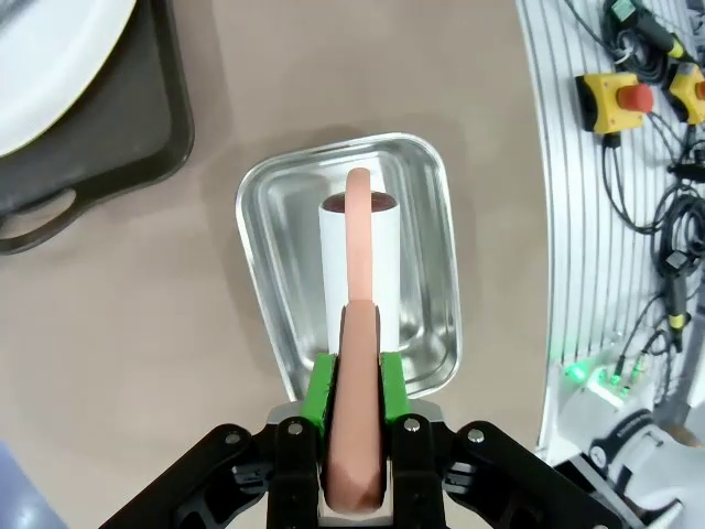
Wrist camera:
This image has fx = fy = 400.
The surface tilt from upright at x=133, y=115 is 87 deg.
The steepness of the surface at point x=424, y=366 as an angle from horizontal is 83 deg.
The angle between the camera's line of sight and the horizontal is 70 deg.
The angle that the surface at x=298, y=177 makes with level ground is 6 deg.
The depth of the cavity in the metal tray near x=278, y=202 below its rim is 5.7 cm.
